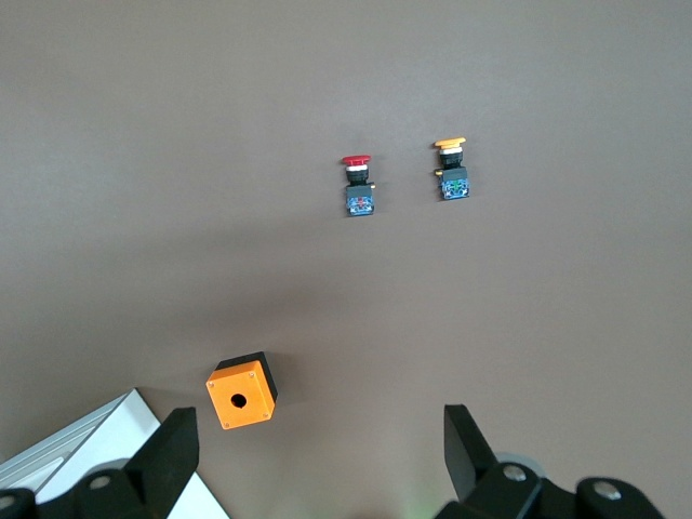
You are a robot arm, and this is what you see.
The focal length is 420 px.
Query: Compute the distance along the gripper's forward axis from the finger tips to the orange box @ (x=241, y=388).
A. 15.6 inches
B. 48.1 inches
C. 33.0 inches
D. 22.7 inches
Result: A
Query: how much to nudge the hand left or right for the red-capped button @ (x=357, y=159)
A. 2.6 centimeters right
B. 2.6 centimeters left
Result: A
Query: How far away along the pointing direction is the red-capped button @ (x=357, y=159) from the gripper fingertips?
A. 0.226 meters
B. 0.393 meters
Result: B
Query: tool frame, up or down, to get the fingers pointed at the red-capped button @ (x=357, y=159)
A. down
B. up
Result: B
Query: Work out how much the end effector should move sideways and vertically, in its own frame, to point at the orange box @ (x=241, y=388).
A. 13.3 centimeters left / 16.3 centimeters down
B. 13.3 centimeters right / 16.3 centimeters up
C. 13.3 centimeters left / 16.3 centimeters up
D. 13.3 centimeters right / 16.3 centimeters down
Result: A
